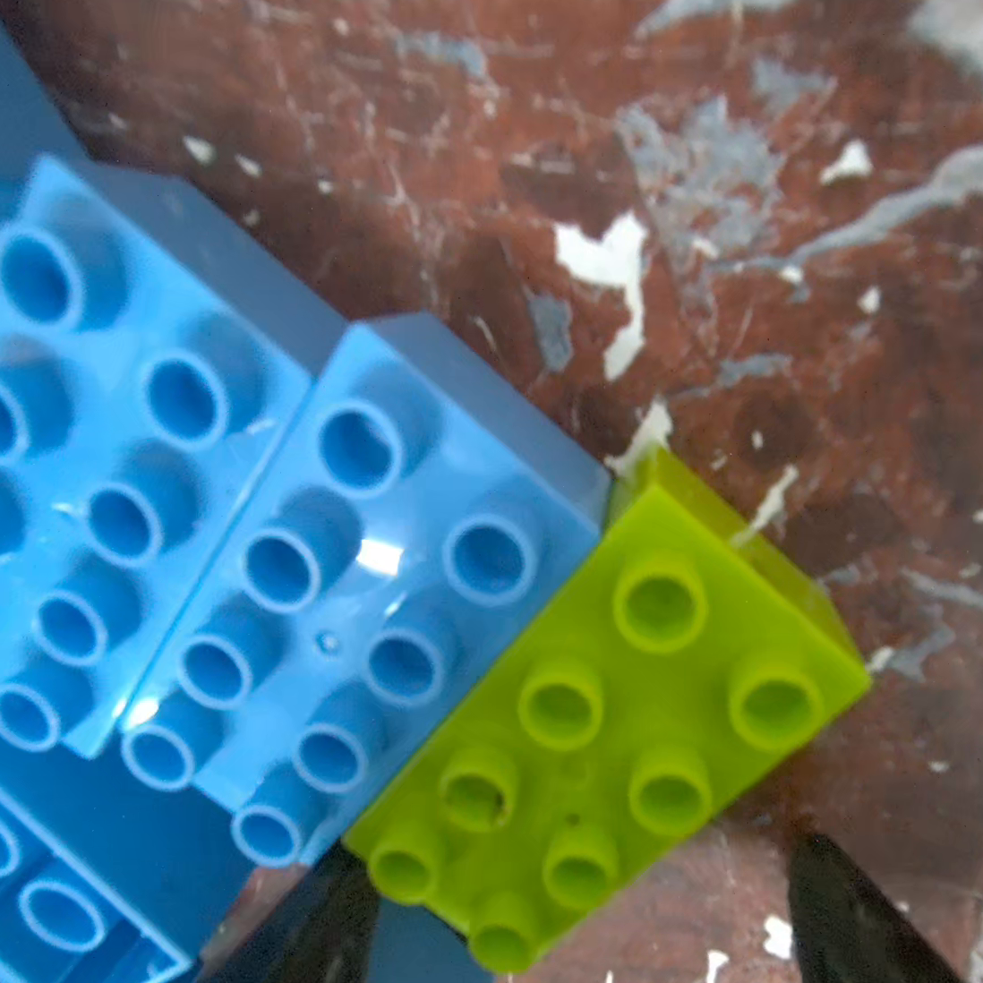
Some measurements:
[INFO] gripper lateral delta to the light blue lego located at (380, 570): Left: 2.1 cm
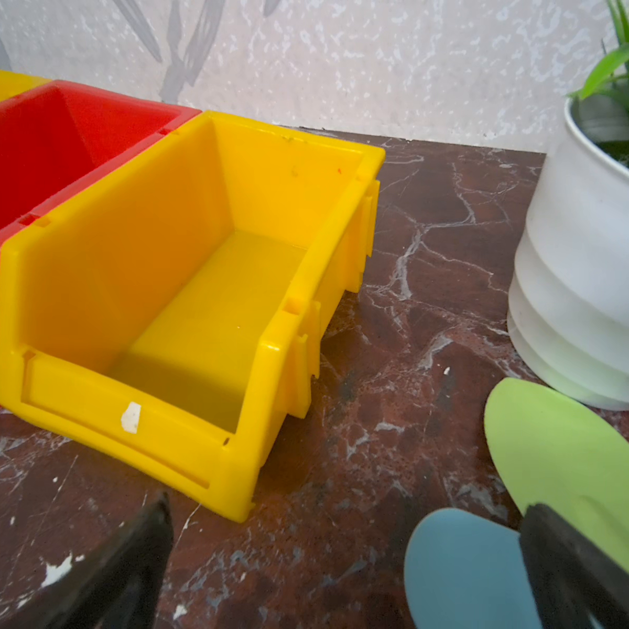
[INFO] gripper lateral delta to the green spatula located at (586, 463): Right: 11.9 cm
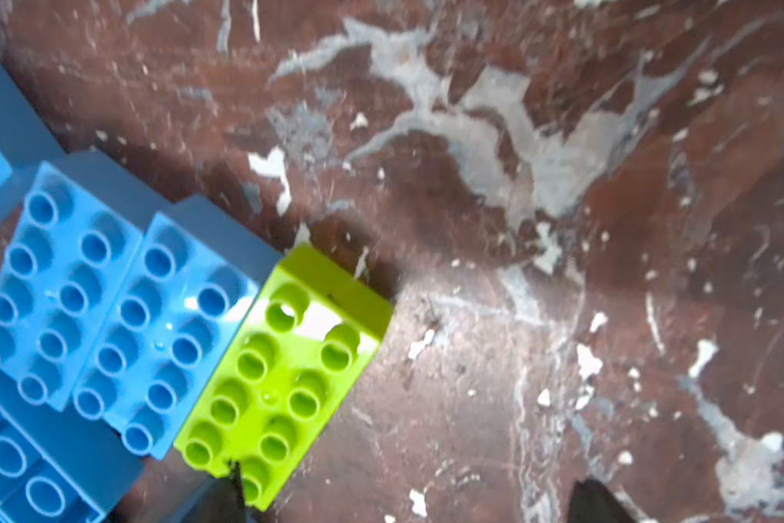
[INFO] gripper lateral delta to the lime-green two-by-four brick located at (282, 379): Left: 2.9 cm
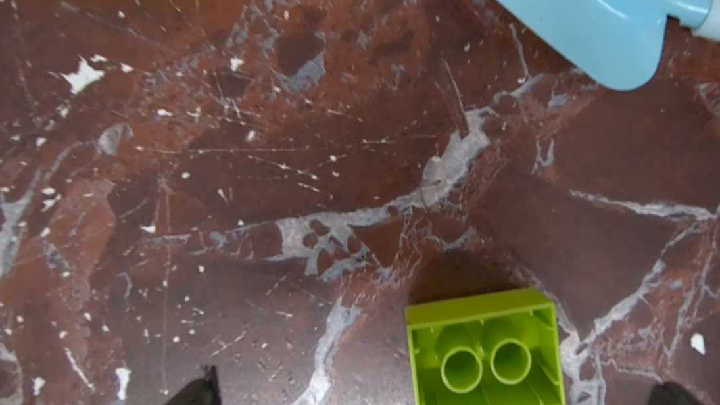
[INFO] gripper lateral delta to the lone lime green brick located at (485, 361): Right: 2.2 cm
